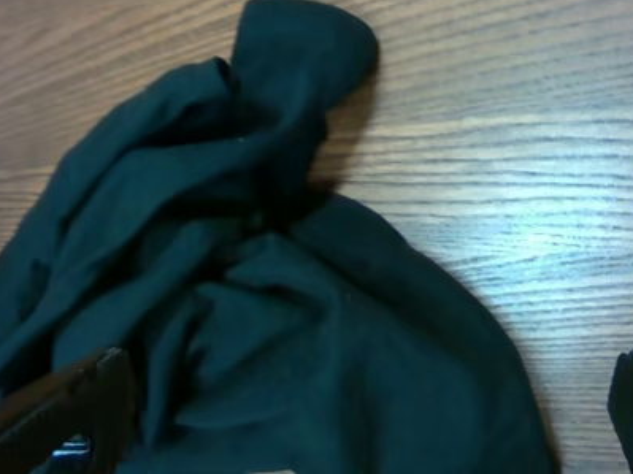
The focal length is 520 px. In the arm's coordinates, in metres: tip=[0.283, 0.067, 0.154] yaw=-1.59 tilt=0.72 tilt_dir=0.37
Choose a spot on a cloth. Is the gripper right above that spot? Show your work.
Cloth: pixel (329, 363)
Going straight down, the gripper lands at: (478, 334)
Offset right in the image ~ -0.067 m
Offset up in the image ~ -0.014 m
Image right, in the arm's axes = (cos(yaw), sin(yaw)) = (cos(-1.59), sin(-1.59)) = (-0.019, -1.000)
Image up, in the arm's axes = (-sin(yaw), cos(yaw)) = (1.000, -0.019)
Move = offset right * image right + offset up * image up = -0.067 * (-0.019, -1.000) + (-0.014) * (1.000, -0.019) = (-0.013, 0.067) m
New position = tip + move = (0.283, 0.067) + (-0.013, 0.067) = (0.270, 0.134) m
Length of the move = sqrt((-0.013)**2 + 0.067**2) = 0.068 m
Lined up (within 0.02 m)? 0.068 >= 0.02, so no
